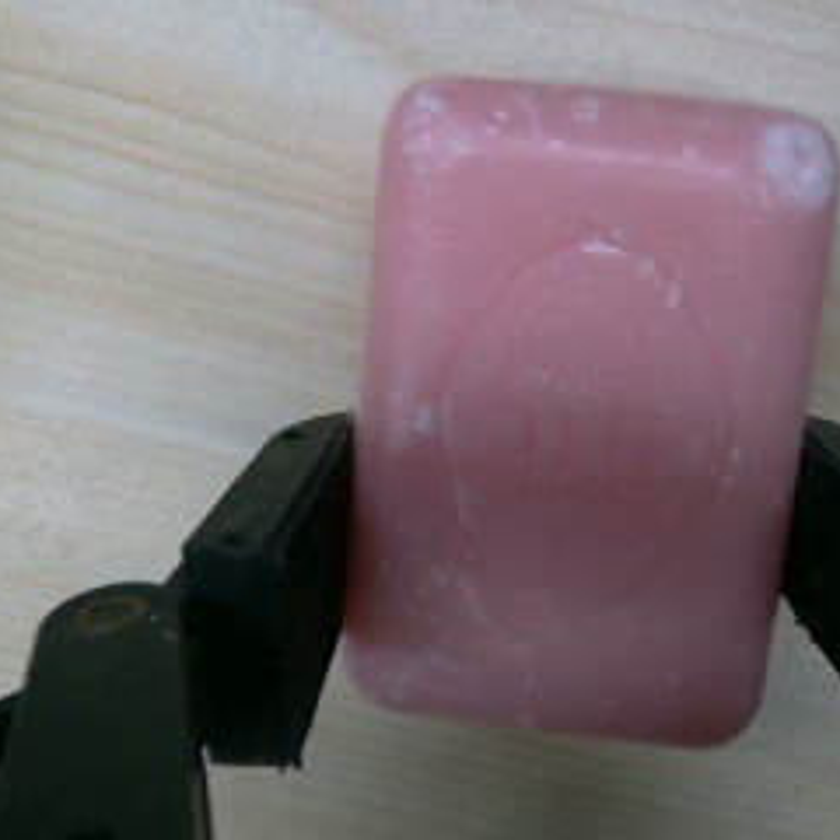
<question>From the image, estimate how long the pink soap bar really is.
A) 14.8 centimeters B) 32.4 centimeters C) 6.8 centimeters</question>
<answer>C</answer>
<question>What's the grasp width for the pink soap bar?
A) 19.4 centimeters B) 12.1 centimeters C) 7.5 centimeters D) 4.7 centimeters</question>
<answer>D</answer>
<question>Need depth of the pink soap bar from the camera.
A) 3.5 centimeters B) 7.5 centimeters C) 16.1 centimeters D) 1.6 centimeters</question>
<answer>B</answer>
